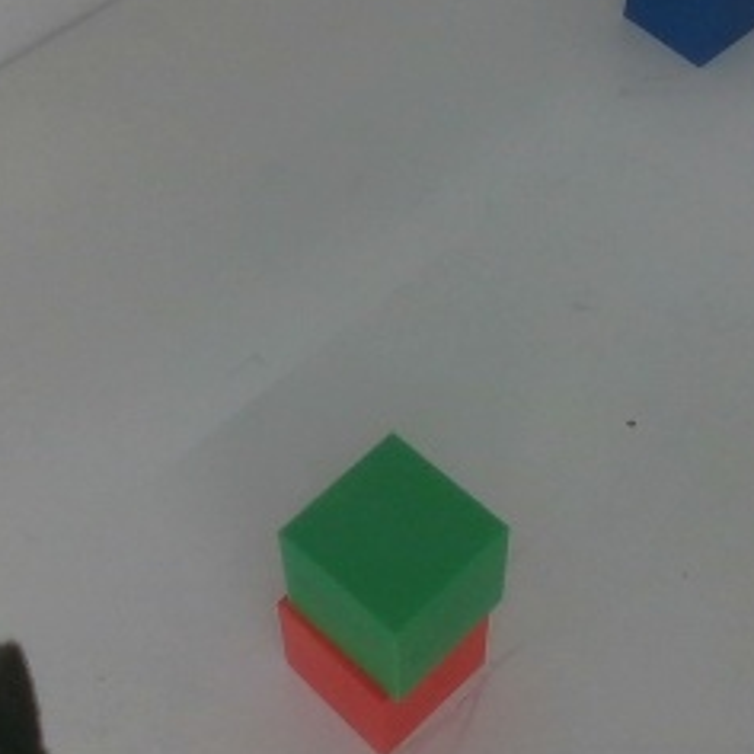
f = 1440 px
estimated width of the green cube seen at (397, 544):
64 millimeters
